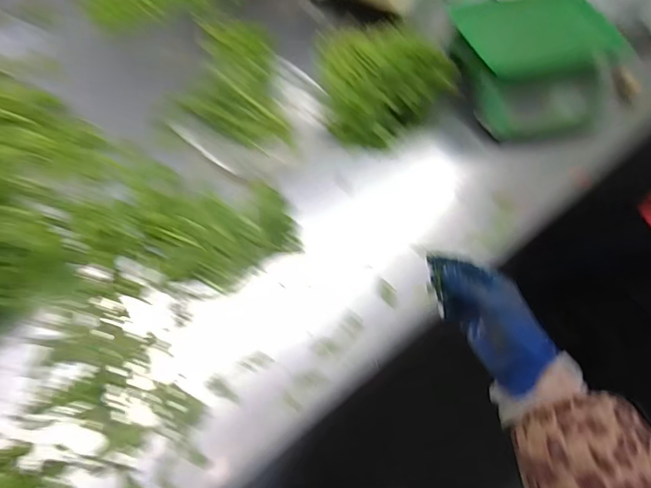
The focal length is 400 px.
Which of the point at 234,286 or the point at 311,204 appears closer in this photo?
the point at 234,286

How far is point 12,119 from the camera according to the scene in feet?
2.232

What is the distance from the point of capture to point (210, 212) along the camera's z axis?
60.7 centimetres

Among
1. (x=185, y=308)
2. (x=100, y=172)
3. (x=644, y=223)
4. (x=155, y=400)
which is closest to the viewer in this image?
(x=155, y=400)

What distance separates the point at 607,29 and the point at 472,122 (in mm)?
343

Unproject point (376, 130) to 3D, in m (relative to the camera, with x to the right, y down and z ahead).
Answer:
(0.088, -0.199, 0.705)

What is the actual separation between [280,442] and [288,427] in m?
0.019

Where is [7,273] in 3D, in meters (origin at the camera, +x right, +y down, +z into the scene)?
(-0.425, 0.040, 0.538)

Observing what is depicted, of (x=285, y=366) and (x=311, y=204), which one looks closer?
(x=285, y=366)

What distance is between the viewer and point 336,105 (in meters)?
0.711

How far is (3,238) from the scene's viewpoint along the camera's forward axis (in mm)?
556

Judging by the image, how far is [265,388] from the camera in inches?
20.36

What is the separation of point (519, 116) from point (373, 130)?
270 millimetres

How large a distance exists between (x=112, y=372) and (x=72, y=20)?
70.4 centimetres

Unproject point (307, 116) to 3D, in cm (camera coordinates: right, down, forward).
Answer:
(-3.3, -23.3, 73.5)

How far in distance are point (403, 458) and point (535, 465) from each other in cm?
53.3

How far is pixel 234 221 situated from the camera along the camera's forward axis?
597 mm

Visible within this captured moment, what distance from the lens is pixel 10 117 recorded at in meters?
0.681

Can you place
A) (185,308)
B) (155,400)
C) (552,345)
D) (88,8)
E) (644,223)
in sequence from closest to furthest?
(552,345) → (155,400) → (185,308) → (88,8) → (644,223)

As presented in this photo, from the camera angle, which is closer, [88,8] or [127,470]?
[127,470]

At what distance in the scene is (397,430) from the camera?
0.819m

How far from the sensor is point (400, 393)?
83.0cm

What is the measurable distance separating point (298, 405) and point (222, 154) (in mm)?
421
